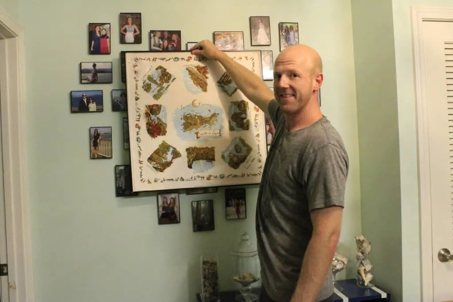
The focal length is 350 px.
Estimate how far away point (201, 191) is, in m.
1.760
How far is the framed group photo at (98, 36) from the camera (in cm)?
168.6
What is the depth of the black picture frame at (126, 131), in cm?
169.7
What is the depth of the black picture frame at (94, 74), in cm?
168.1
